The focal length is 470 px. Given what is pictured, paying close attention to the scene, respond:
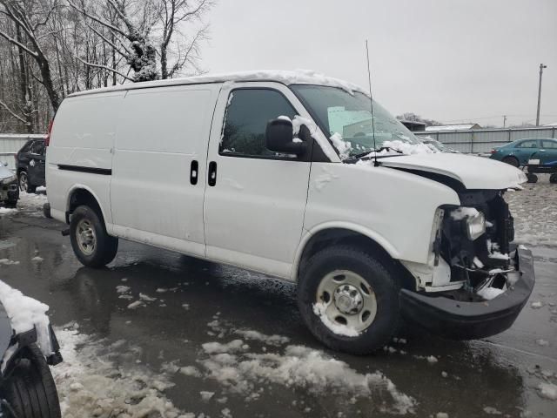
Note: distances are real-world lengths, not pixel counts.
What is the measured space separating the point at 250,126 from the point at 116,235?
237 centimetres

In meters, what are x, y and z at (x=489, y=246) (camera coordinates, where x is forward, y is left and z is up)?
(3.57, -1.61, -0.29)

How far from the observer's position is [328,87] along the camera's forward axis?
4.27 metres

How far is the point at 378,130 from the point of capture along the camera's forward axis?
4.15m

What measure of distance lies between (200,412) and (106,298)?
97.6 inches

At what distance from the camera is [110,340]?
3900 mm

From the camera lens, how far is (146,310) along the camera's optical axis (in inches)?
181

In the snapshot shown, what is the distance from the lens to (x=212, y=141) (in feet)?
14.2

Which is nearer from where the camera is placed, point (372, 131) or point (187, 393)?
point (187, 393)

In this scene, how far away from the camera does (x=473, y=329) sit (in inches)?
122

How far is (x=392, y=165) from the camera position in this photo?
340 cm

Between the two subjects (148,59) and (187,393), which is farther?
(148,59)

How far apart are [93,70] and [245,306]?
93.7 feet

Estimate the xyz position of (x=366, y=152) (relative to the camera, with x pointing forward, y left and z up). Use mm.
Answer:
(3729, -704, 447)

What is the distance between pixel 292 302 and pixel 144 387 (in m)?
2.00

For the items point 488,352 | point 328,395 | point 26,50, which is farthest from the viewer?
point 26,50

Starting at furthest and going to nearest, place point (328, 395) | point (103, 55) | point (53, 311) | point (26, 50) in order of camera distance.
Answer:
point (103, 55) → point (26, 50) → point (53, 311) → point (328, 395)

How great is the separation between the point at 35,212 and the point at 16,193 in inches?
33.3

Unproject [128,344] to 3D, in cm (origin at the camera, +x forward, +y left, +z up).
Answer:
(384, 123, -111)

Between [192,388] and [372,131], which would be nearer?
[192,388]

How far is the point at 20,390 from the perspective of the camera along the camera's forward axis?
208 centimetres

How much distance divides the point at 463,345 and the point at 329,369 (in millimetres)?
1293

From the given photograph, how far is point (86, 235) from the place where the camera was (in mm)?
5973
